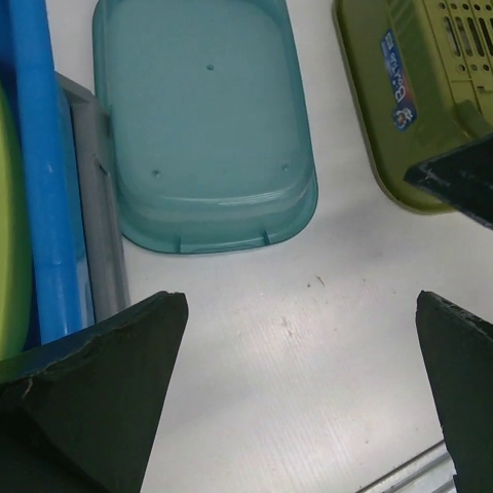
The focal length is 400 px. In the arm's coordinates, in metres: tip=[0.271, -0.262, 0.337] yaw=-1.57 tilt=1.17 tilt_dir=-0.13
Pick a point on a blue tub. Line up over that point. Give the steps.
Blue tub: at (30, 154)
Spot straight below the gripper: (217, 341)
Error right in the picture ≈ -0.125 m
Error up in the picture ≈ 0.081 m
Picture right, in the arm's axes = (cos(yaw), sin(yaw)) = (cos(-1.57), sin(-1.57)) = (0.001, -1.000)
Picture up, in the arm's axes = (-sin(yaw), cos(yaw)) = (1.000, 0.001)
Move = error right × picture right + error up × picture up = -0.125 × (0.001, -1.000) + 0.081 × (1.000, 0.001) = (0.081, 0.125) m
New position = tip + move = (0.271, -0.262) + (0.081, 0.125) = (0.352, -0.137) m
Length of the move = √(0.081² + 0.125²) = 0.149 m
Lined up to begin with (within 0.02 m)? 0.149 ≥ 0.02, so no
